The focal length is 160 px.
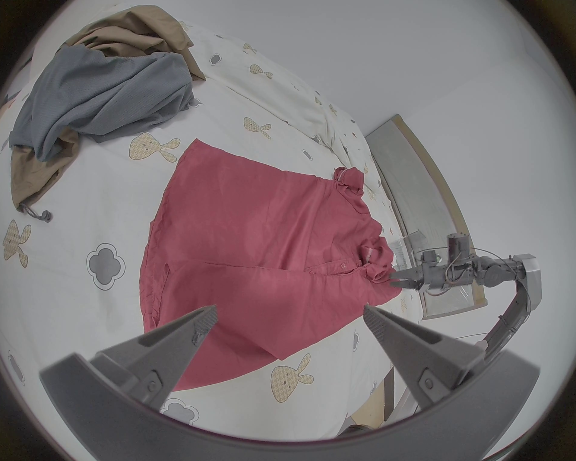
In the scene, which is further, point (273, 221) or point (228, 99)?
point (228, 99)

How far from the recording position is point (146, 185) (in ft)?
0.51

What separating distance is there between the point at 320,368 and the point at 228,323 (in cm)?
19.1

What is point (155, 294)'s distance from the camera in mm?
128

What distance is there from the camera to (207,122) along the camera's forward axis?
260 millimetres

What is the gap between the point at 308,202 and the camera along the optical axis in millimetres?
317

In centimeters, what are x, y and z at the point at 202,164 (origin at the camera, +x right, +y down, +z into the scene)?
(-13.2, -10.2, 21.2)

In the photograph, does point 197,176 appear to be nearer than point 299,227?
Yes

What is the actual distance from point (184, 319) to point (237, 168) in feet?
0.80

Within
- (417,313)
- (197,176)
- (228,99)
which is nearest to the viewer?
(197,176)

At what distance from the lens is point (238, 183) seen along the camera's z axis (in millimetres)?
244

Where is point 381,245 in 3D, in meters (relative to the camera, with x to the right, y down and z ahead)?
(0.307, 0.048, 0.462)

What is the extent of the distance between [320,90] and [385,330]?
46.33 inches

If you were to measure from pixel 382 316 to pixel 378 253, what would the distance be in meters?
0.38

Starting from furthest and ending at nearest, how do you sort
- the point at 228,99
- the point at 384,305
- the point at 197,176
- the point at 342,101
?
the point at 342,101 > the point at 384,305 > the point at 228,99 > the point at 197,176

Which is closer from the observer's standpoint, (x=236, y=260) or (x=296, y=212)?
(x=236, y=260)

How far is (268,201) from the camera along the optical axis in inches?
10.55

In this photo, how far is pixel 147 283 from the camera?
0.415ft

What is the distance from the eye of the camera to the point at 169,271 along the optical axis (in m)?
0.14

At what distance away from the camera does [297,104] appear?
45.1 centimetres

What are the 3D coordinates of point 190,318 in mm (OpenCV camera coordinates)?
(-52, 47, 68)

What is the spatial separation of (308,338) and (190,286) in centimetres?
17.5

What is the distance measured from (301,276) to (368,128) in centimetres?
148.5
